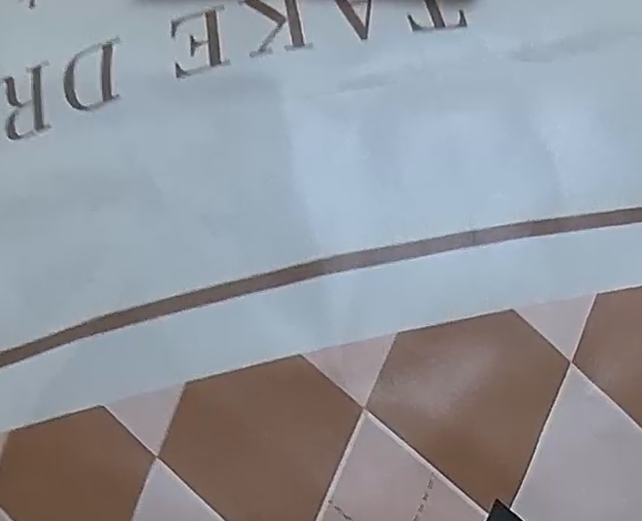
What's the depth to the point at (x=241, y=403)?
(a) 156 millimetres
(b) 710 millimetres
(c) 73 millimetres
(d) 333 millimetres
a
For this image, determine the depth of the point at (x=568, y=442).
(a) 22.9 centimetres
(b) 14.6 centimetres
b
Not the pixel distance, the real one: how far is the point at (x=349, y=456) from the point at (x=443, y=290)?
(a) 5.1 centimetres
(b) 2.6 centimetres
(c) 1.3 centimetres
a
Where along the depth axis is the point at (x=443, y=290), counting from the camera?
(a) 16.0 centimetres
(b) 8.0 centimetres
a
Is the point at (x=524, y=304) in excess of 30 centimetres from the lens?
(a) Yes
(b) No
b
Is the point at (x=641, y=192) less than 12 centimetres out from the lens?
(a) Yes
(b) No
b
